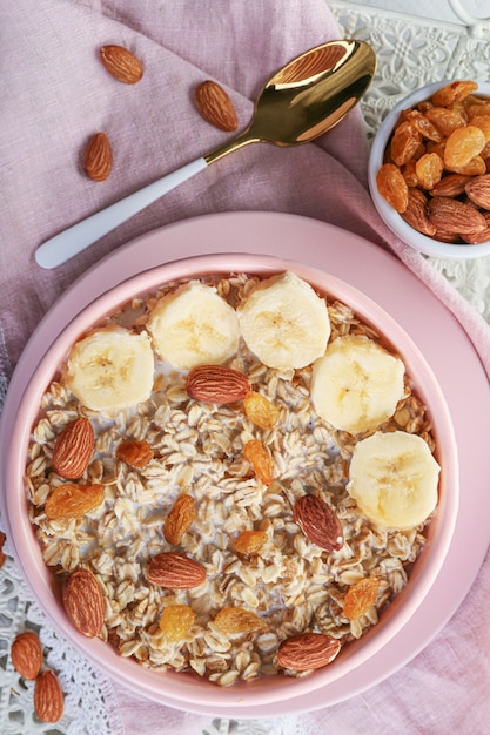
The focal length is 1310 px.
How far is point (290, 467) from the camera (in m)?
0.434
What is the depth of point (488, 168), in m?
0.443
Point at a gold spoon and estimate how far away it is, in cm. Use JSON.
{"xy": [270, 122], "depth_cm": 47.6}
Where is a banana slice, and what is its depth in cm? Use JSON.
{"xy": [284, 322], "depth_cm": 41.9}
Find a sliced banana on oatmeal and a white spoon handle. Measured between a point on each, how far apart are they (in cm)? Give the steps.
Sliced banana on oatmeal: pixel (356, 384), depth ≈ 42.6 cm
White spoon handle: pixel (111, 217), depth ≈ 46.8 cm
Difference in the image plane ≈ 10.2 cm
Depth difference = 46.8 - 42.6 = 4.2 cm
Distance = √(difference in the image plane² + depth difference²) = √(10.2² + 4.2²) = 11.0 cm
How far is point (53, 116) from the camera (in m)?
0.473
